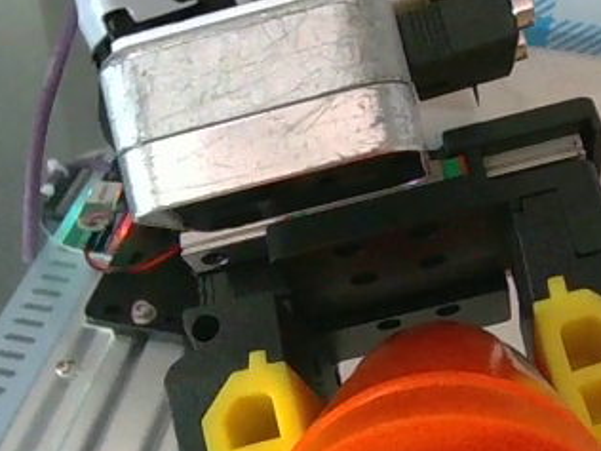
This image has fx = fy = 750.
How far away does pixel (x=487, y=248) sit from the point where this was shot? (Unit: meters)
0.168 m.
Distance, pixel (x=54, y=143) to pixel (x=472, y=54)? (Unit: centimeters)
Looks like 49.3 cm.
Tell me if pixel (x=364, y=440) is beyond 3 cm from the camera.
Yep
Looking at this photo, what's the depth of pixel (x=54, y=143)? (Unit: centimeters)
55.6 cm from the camera.
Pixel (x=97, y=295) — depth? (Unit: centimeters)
The camera is 44.7 cm from pixel (x=97, y=295).
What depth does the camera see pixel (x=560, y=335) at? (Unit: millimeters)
Roughly 141 mm from the viewpoint.
